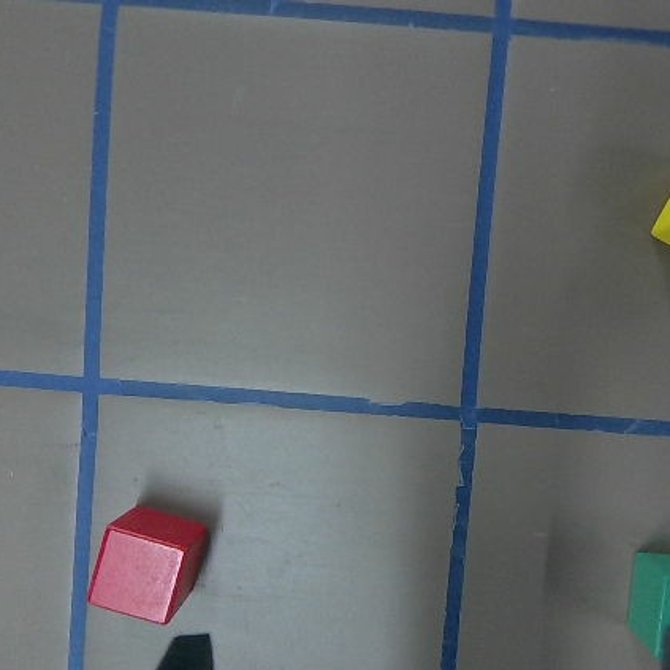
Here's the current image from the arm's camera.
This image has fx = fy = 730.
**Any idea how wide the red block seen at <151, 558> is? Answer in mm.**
60mm

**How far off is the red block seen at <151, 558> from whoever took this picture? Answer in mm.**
422mm

